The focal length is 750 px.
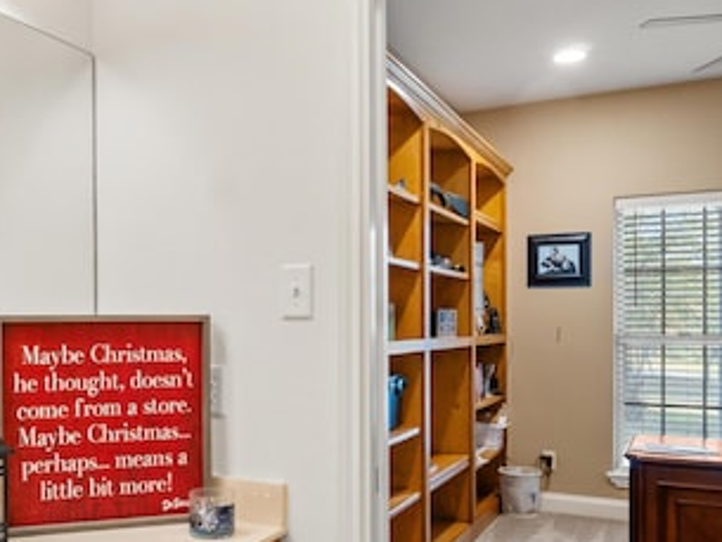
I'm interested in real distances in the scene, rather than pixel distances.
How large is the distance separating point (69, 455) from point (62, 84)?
949 millimetres

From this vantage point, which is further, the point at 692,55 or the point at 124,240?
the point at 692,55

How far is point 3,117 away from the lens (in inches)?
69.0

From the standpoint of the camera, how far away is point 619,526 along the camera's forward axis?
469cm

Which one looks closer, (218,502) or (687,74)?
(218,502)

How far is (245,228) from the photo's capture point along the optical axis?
1746 millimetres

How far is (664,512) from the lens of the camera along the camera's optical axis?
2.81 m

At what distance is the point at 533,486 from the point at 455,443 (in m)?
0.93

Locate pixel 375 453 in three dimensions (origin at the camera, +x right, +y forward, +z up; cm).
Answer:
(3, 167, -41)

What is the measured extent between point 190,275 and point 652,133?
3.90 meters

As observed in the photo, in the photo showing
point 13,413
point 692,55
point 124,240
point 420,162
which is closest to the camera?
point 13,413

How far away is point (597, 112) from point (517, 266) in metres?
1.07

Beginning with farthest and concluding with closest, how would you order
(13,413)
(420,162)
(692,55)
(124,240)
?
(692,55) → (420,162) → (124,240) → (13,413)

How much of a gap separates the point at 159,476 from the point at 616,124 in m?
4.14

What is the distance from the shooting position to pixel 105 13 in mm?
1941

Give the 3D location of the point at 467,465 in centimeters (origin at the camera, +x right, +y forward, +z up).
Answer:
(57, 422, -109)

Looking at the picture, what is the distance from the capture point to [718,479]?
9.04 ft

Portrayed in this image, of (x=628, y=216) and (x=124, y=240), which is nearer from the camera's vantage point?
(x=124, y=240)

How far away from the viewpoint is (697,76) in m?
4.77

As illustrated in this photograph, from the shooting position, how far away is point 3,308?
5.55ft

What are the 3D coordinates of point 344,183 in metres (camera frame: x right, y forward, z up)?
(-0.04, 1.65, 0.19)

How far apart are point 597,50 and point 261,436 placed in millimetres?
3311

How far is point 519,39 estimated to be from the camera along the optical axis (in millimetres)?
4011
